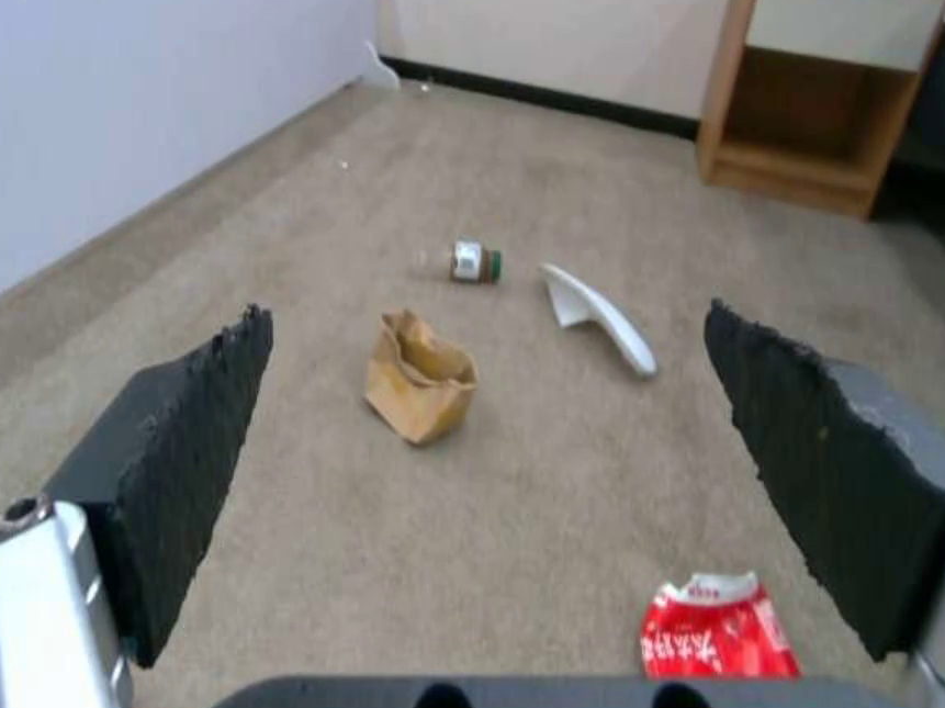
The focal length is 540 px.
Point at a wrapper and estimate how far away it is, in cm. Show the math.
Position in the image: (716, 632)
Endpoints: (641, 625), (779, 625)
Size in pixels = 779 − 641 = 138 px
Physical size ≈ 14.2 cm
Depth = focal length × physical size ÷ size in pixels = 540 × 14.2 ÷ 138 = 55.6 cm
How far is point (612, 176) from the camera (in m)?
1.44
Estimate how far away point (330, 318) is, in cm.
89.7
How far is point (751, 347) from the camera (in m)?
0.11
